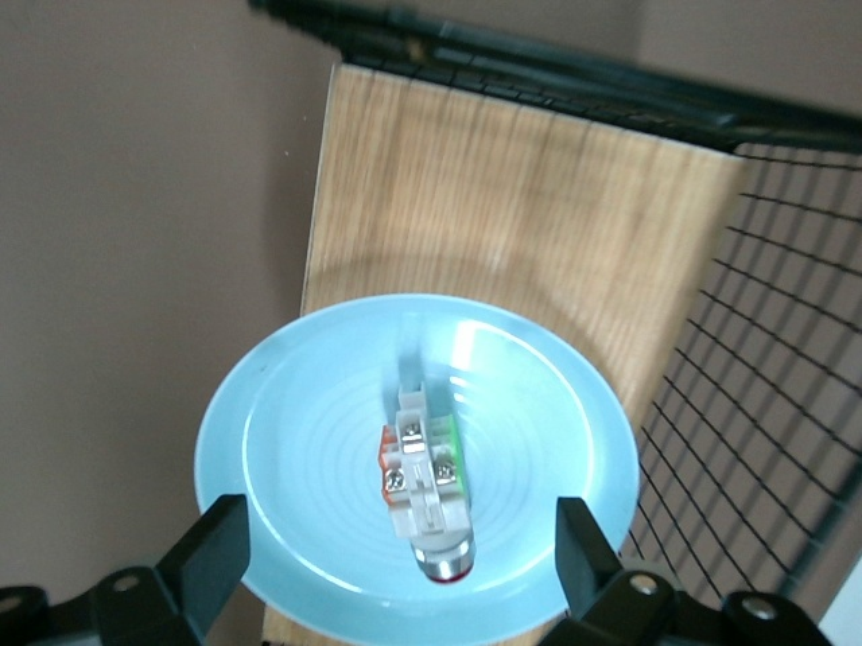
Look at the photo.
How far am I from the plate at (288,438), measured at the fingertips (centimetres)? Number only. 8.1
